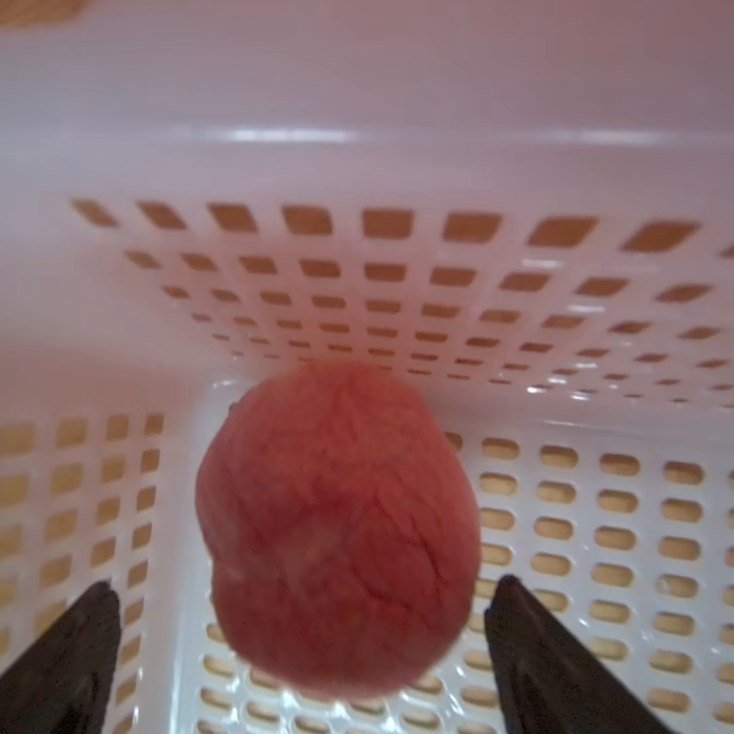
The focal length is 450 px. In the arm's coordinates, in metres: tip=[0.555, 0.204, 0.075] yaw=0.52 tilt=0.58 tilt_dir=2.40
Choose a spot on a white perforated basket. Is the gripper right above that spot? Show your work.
White perforated basket: pixel (83, 192)
Going straight down, the gripper lands at: (308, 605)
Error right in the image: about -0.020 m
Error up in the image: about 0.066 m
Image right, in the arm's axes = (cos(yaw), sin(yaw)) = (cos(0.52), sin(0.52)) = (0.868, 0.497)
Image up, in the arm's axes = (-sin(yaw), cos(yaw)) = (-0.497, 0.868)
Move = error right * image right + error up * image up = -0.020 * (0.868, 0.497) + 0.066 * (-0.497, 0.868) = (-0.050, 0.047) m
New position = tip + move = (0.555, 0.204) + (-0.050, 0.047) = (0.505, 0.251) m
Distance to move = sqrt((-0.050)^2 + 0.047^2) = 0.069 m
Lined up (within 0.02 m)? 0.069 >= 0.02, so no
